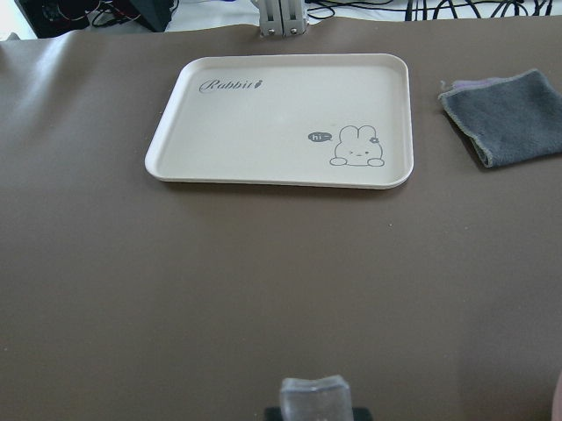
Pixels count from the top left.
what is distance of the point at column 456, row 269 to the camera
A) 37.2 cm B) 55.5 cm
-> A)
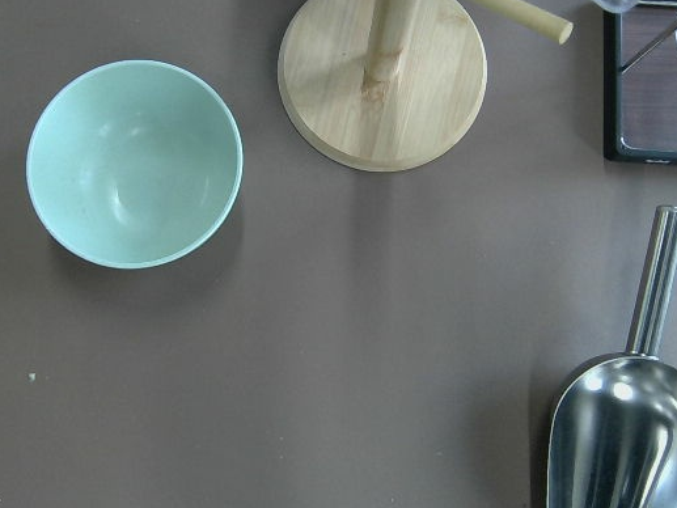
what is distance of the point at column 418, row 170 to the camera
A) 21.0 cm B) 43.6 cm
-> B)
